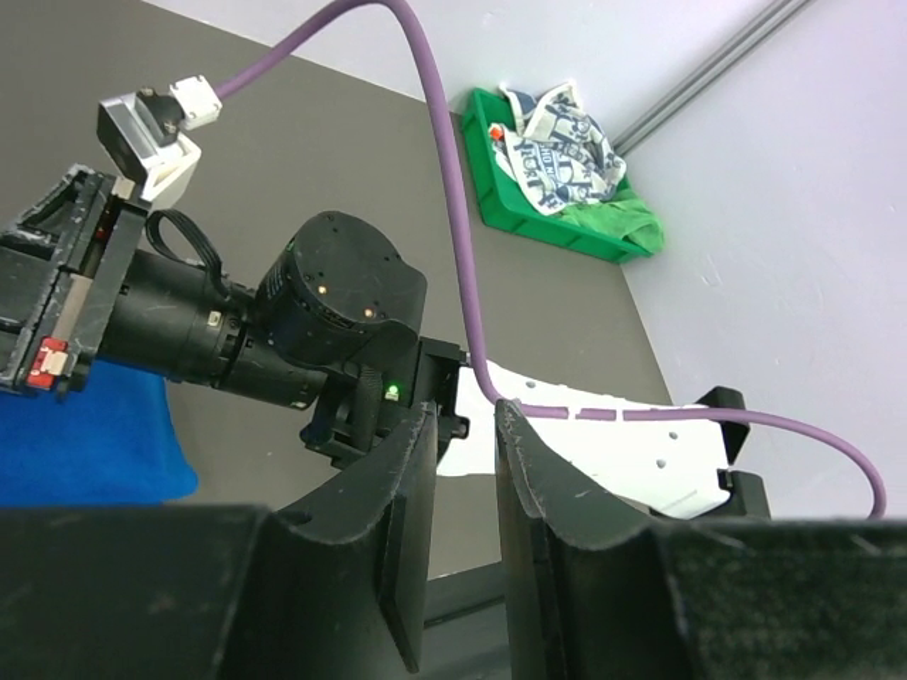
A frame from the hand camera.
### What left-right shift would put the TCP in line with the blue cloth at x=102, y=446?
Left by 25.0cm

